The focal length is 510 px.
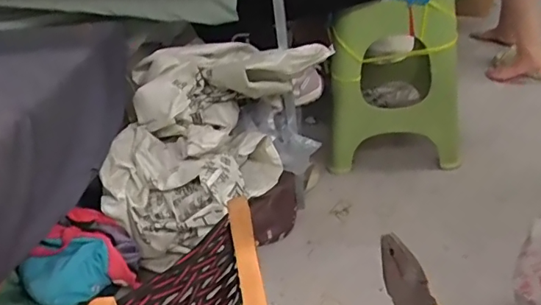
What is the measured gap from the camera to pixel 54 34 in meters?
0.977

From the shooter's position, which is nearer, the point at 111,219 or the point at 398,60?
the point at 111,219

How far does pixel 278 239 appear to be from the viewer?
110.7 centimetres

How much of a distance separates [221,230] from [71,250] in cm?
36.5

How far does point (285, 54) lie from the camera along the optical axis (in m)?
0.946

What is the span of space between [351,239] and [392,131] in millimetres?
342

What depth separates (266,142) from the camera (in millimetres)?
1044

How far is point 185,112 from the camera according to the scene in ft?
3.223

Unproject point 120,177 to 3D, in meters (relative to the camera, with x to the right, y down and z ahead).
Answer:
(-0.289, 0.048, 0.982)

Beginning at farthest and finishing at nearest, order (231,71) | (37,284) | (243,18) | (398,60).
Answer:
(398,60) → (243,18) → (231,71) → (37,284)

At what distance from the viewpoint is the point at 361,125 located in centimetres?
131.2

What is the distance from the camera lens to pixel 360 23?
3.676 feet

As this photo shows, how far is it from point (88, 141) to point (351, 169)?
66.5cm

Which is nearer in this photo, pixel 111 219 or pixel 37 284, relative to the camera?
pixel 37 284

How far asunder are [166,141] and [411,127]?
0.611 meters

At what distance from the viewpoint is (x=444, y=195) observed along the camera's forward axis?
1.331 m

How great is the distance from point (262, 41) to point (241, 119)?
0.597 ft

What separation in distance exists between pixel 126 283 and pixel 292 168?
416 mm

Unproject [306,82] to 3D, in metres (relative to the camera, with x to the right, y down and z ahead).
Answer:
(0.088, -0.171, 1.246)

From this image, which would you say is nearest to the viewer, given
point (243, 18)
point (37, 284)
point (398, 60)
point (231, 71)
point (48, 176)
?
point (48, 176)

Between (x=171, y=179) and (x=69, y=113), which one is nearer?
(x=69, y=113)

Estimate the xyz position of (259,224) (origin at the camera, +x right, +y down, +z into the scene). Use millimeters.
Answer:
(-24, 148, 1051)

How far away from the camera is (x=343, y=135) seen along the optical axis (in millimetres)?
1264
